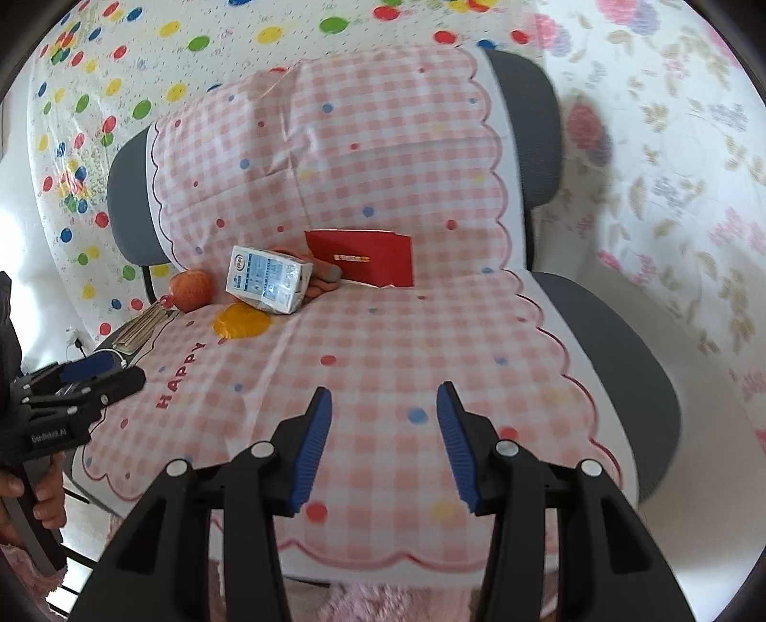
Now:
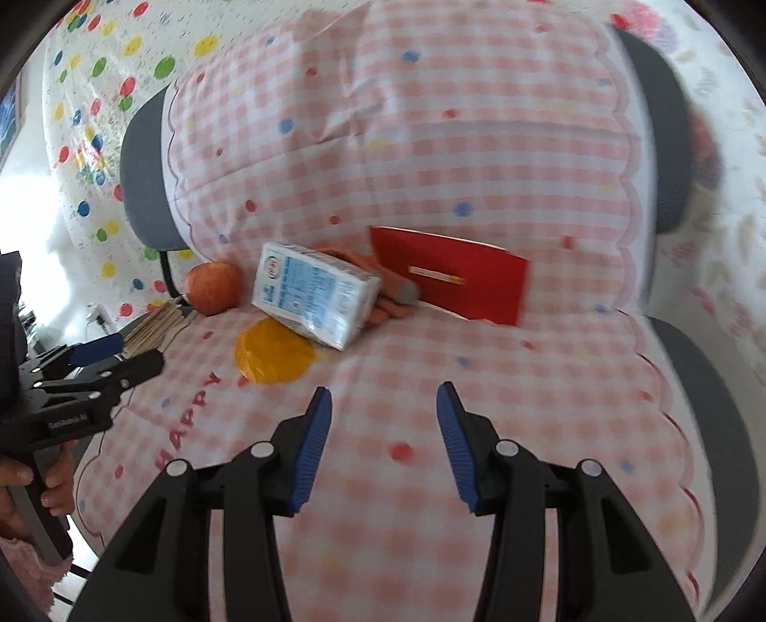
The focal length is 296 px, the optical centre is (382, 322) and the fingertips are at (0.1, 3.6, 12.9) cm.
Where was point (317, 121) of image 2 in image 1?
[266, 159]
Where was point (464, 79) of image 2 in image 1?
[364, 120]
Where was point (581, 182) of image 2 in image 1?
[456, 179]
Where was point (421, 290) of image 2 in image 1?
[343, 271]
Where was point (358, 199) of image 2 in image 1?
[296, 212]
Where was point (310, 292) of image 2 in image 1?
[266, 277]
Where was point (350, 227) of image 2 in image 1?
[291, 233]
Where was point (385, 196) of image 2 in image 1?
[313, 209]
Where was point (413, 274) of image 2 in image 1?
[336, 260]
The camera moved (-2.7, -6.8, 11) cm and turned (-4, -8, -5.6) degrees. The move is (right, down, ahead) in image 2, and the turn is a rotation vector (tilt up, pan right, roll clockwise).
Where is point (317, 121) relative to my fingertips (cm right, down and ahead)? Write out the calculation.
In image 1: (266, 159)
Lens distortion: too large to triangulate
Depth by eye ≈ 22.1 cm
Right of the camera ≈ -6.0 cm
Down from the camera ≈ -18.5 cm
From the fingertips = (right, down, depth) - fingertips = (-6.0, -18.5, 22.1) - (0.1, 3.6, 12.9) = (-6.1, -22.1, 9.2) cm
Between the fingers? no
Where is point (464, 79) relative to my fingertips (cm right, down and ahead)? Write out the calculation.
In image 1: (364, 120)
Lens distortion: too large to triangulate
Depth by eye ≈ 18.9 cm
Right of the camera ≈ 7.4 cm
Down from the camera ≈ -21.7 cm
From the fingertips = (right, down, depth) - fingertips = (7.4, -21.7, 18.9) - (0.1, 3.6, 12.9) = (7.3, -25.3, 6.0) cm
Between the fingers? no
